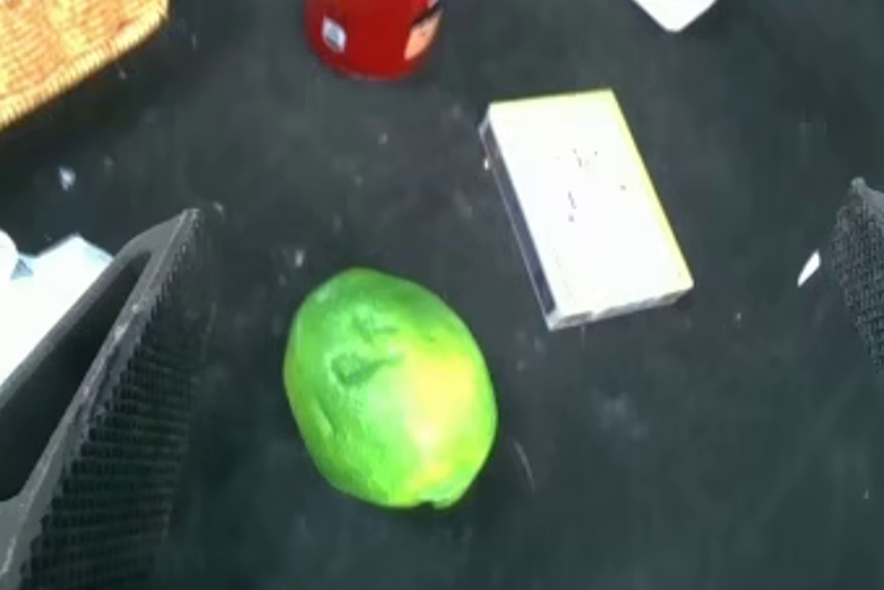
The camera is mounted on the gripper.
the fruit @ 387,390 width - 6.5 cm
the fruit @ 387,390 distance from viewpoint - 25.3 cm
